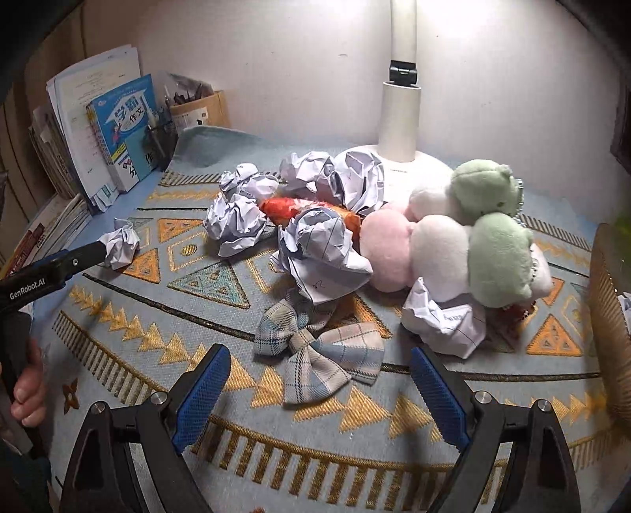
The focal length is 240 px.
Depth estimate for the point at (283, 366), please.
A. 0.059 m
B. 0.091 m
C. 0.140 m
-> C. 0.140 m
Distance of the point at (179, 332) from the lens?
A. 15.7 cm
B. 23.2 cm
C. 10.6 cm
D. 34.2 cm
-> A. 15.7 cm
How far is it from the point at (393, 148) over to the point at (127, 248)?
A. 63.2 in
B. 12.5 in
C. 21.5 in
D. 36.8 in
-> B. 12.5 in
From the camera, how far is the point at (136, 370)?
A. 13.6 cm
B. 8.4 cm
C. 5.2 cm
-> A. 13.6 cm
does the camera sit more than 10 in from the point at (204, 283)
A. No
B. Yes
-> A. No
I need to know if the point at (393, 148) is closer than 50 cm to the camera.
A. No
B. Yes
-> B. Yes
